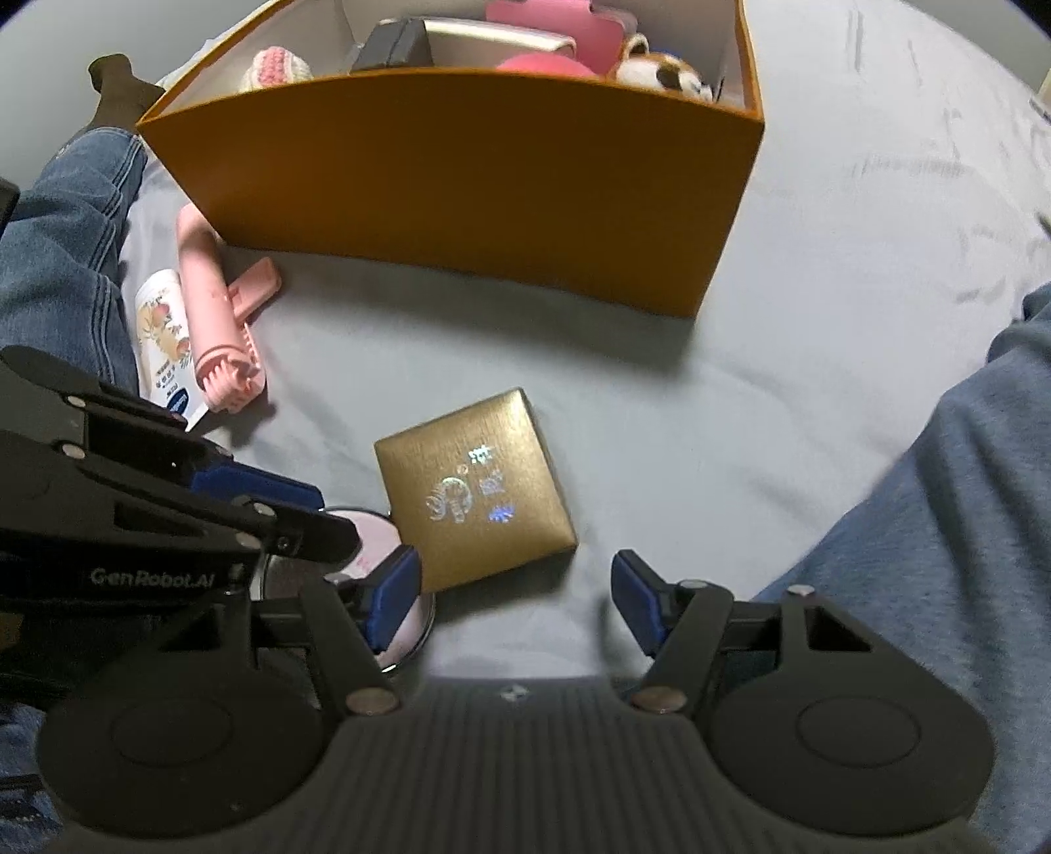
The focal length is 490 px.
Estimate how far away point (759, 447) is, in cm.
20.7
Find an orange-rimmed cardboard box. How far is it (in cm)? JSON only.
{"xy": [596, 188], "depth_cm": 17.1}
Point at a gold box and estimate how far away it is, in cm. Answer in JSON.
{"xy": [472, 491], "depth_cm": 18.1}
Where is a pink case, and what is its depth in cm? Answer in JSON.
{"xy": [600, 31], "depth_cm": 23.3}
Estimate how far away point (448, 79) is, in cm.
13.4
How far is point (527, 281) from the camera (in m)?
0.245
